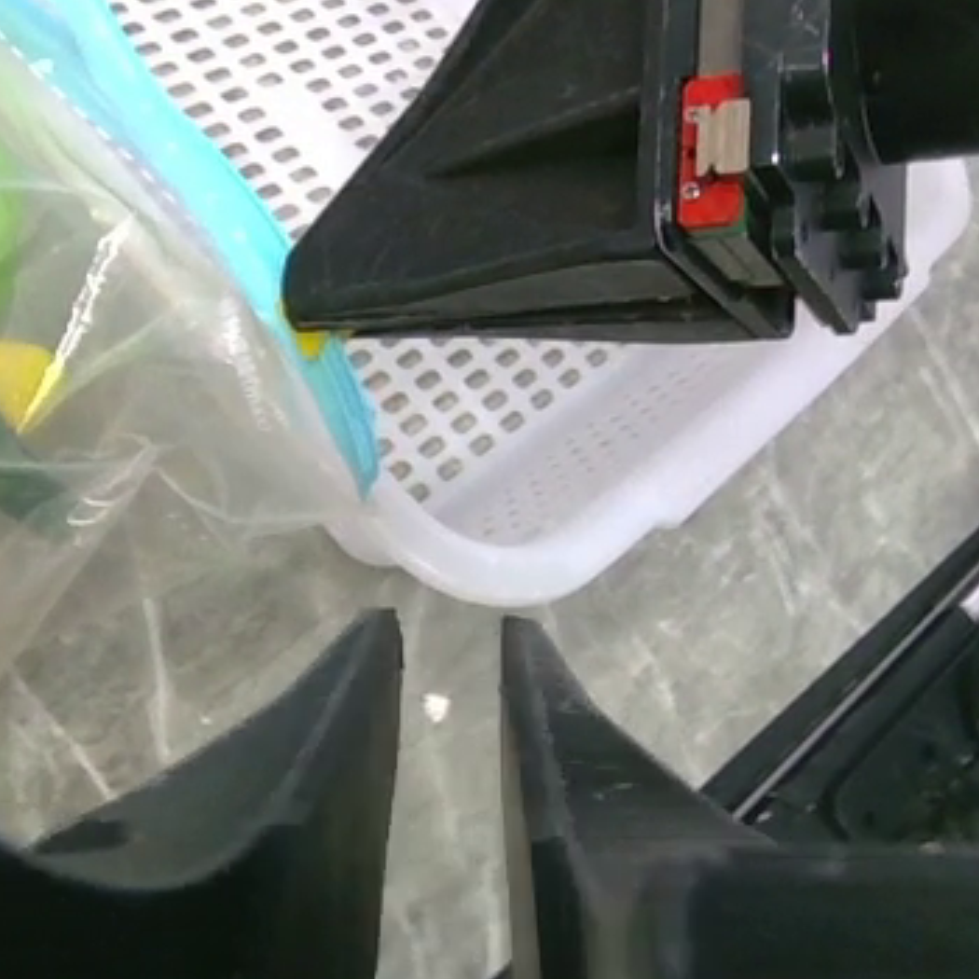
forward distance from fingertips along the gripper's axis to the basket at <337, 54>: 0.311 meters.
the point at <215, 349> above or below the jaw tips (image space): Above.
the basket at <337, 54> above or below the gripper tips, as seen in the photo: Above.
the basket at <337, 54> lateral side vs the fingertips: Left.
